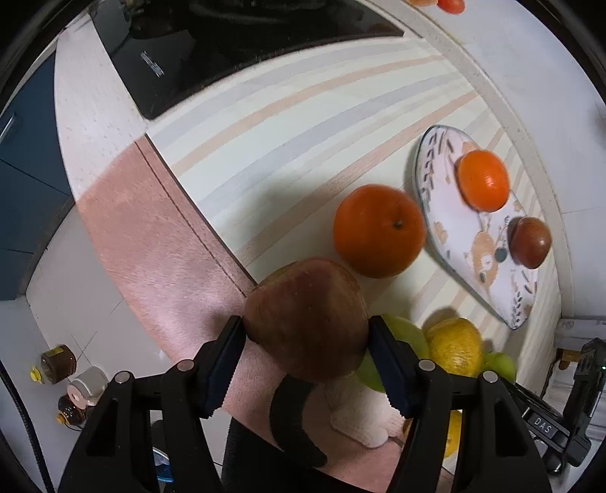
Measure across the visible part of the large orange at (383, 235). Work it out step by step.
True size ~ 5.9 cm
Endpoints: (344, 198), (412, 263)
Size in the image = sqrt((412 - 344)**2 + (263 - 198)**2) = 94 px
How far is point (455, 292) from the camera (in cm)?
19.5
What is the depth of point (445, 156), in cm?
19.0
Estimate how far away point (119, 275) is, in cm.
13.3
